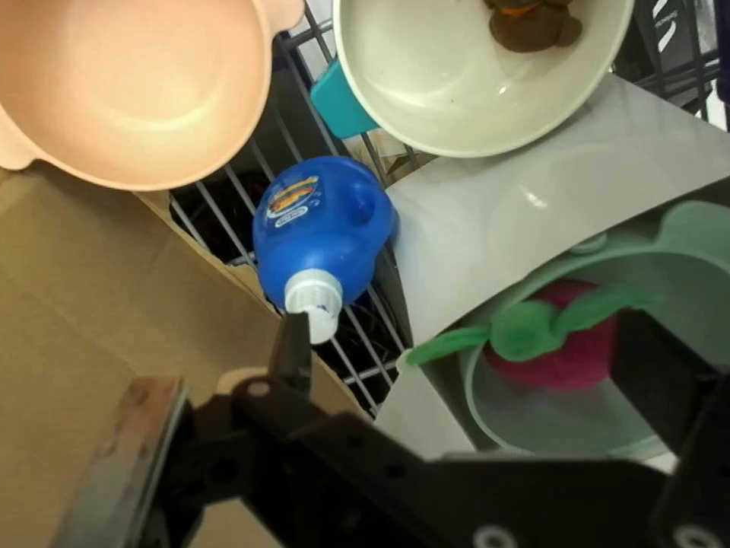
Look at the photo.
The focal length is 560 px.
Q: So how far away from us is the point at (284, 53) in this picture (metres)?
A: ~0.28 metres.
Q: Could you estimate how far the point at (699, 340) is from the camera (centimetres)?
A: ~23 centimetres.
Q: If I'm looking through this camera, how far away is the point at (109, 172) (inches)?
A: ~10 inches.
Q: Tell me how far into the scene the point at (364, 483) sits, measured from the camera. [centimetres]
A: ~8 centimetres.
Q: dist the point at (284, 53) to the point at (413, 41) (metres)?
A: ~0.07 metres.
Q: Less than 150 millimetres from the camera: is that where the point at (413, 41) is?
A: No.
